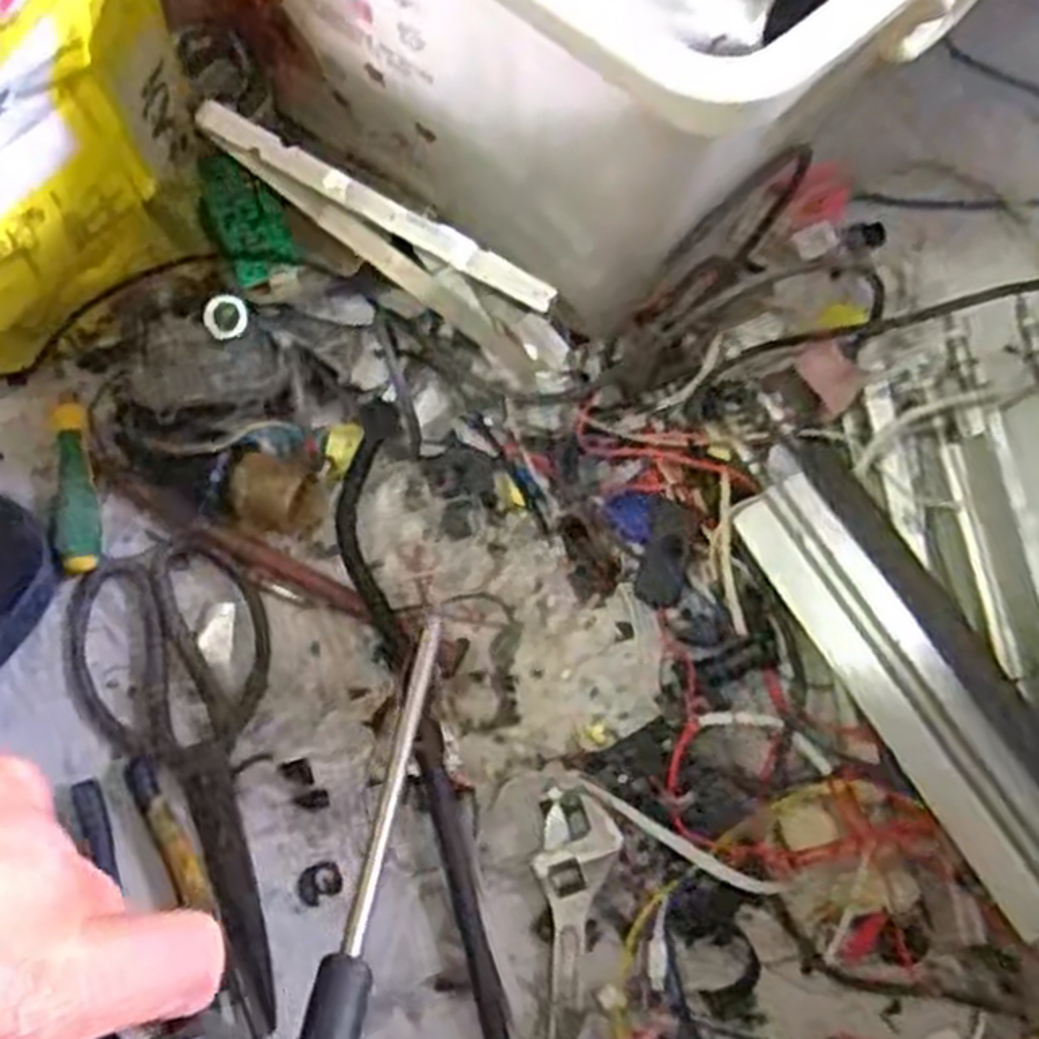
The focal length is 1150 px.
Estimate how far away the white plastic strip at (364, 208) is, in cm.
62.2
